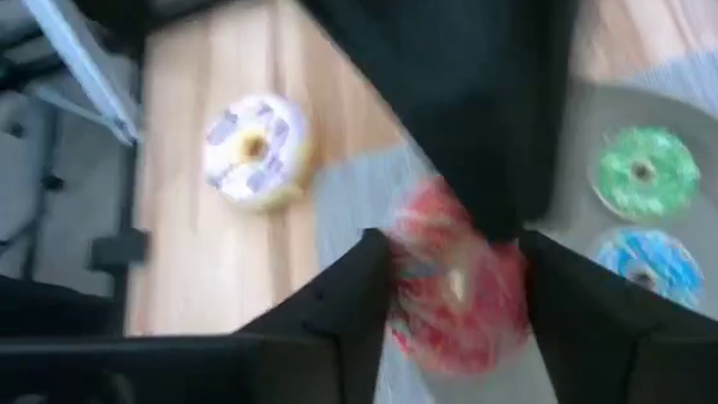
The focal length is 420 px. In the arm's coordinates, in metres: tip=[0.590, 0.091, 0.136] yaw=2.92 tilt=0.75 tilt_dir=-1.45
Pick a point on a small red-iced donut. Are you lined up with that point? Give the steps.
Small red-iced donut: at (450, 286)
Spot straight below the gripper: (454, 244)
Gap right in the picture ≈ 0.001 m
Gap up in the picture ≈ -0.012 m
Picture right, in the arm's axes = (cos(yaw), sin(yaw)) = (cos(2.92), sin(2.92)) = (-0.976, 0.220)
Picture up, in the arm's axes = (-sin(yaw), cos(yaw)) = (-0.220, -0.976)
Move = gap right × picture right + gap up × picture up = 0.001 × (-0.976, 0.220) + (-0.012) × (-0.220, -0.976) = (0.002, 0.012) m
New position = tip + move = (0.590, 0.091) + (0.002, 0.012) = (0.592, 0.103) m
Length of the move = √(0.002² + 0.012²) = 0.012 m
Lined up (within 0.02 m)? 0.012 < 0.02, so yes
